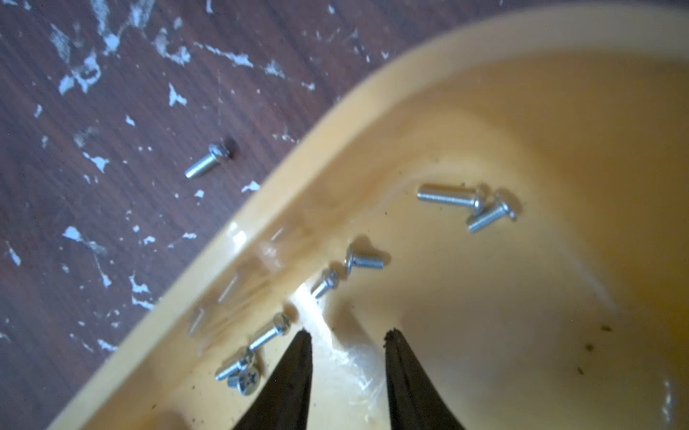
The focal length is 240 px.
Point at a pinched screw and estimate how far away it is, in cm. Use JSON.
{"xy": [328, 281], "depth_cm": 10.8}
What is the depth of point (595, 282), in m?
0.091
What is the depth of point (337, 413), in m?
0.113
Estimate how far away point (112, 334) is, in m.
0.136
